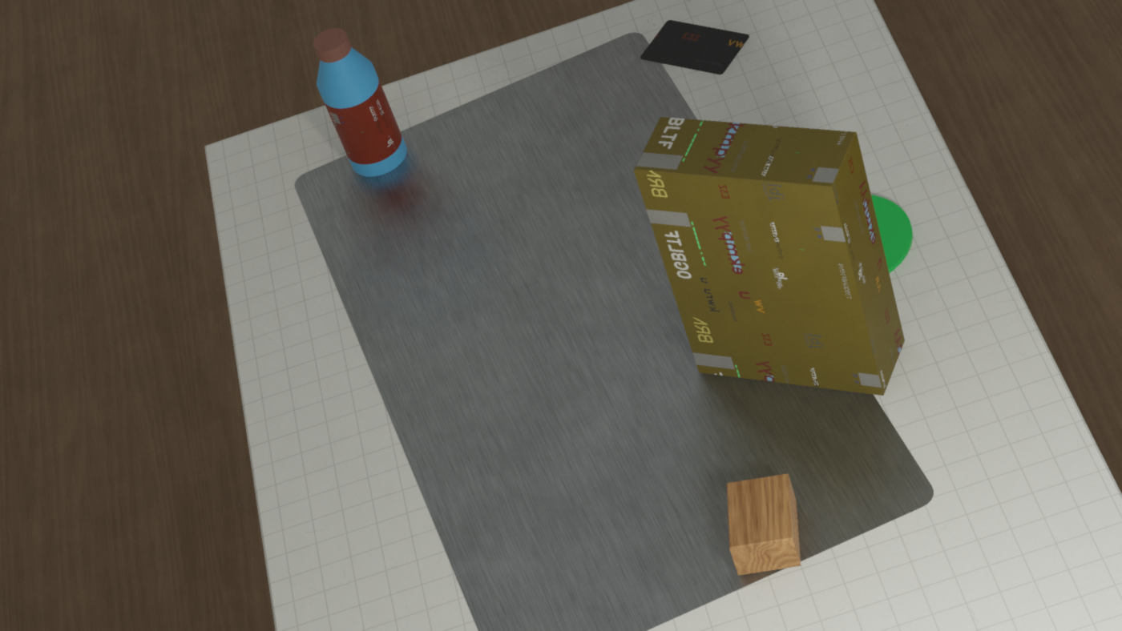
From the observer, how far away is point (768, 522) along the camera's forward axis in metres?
1.739

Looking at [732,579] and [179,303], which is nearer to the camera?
[732,579]

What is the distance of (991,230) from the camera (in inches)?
110.59

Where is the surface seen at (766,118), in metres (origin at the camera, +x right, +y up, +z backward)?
(0.175, 0.168, -2.085)

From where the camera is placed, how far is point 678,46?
7.150 feet

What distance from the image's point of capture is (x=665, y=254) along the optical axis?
180.6 cm

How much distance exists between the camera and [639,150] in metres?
2.098

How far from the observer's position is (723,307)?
1.828 metres

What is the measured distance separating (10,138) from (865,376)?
74.77 inches

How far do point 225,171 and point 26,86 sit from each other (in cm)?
136.3

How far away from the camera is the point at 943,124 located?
9.680 ft

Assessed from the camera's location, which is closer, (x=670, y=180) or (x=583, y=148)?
(x=670, y=180)

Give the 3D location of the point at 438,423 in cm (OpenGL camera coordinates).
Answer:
(-9.7, -8.5, -193.6)

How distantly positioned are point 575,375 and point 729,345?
0.459ft

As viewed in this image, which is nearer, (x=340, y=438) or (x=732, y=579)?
(x=732, y=579)

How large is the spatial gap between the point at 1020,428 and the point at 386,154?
2.139ft

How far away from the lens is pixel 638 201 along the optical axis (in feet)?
6.739
